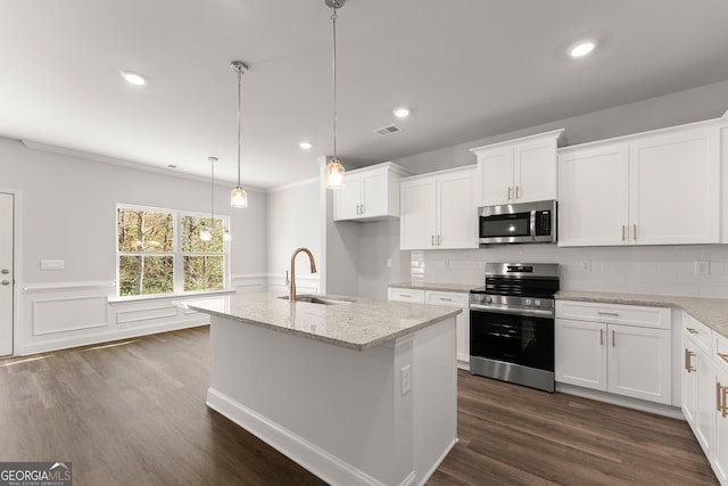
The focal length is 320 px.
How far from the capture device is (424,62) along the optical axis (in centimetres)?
236

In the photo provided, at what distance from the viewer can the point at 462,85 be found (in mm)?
2697

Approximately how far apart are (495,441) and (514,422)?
331 mm

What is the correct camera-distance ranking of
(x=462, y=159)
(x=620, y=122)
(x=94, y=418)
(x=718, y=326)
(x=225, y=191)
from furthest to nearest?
(x=225, y=191) → (x=462, y=159) → (x=620, y=122) → (x=94, y=418) → (x=718, y=326)

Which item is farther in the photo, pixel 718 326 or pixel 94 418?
pixel 94 418

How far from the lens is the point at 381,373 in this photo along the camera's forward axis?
1.61m

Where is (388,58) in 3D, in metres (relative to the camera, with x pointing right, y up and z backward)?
(0.18, 1.36, -2.33)

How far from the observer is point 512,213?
3322 millimetres

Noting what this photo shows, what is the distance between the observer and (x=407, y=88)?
8.96ft

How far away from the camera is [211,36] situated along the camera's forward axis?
208 centimetres

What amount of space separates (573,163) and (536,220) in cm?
63

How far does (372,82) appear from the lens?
8.68 ft

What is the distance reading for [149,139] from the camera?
3.94 meters

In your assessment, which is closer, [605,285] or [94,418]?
[94,418]

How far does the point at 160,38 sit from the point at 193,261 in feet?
14.8

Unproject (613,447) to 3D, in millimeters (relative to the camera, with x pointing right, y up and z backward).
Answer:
(1657, -1359, -2094)

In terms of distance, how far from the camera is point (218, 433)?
7.52ft

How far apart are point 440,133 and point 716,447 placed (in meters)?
3.33

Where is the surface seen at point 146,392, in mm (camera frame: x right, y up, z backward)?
(-2044, -1398, -2961)

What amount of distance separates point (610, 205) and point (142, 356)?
5.48 metres

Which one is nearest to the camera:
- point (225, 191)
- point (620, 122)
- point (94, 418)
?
point (94, 418)

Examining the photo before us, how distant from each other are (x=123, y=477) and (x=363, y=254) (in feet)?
12.1

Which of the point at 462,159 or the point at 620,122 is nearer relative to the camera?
the point at 620,122
